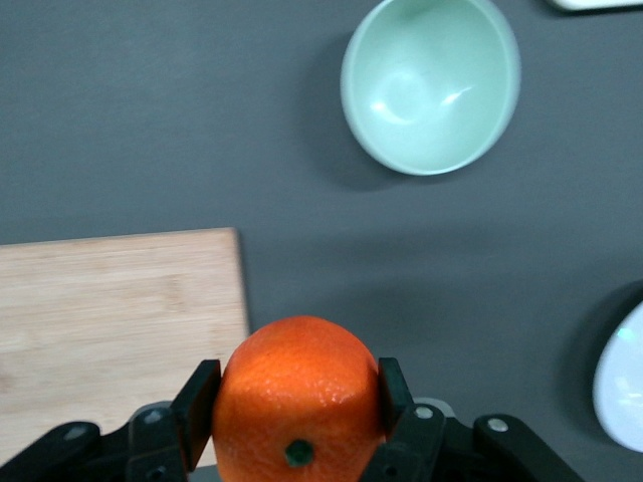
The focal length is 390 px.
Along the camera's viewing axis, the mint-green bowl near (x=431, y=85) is 33.9cm out.
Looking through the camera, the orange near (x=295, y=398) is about 13.1cm away.
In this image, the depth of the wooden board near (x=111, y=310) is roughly 33.8cm.
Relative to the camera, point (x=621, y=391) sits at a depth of 42.6cm.
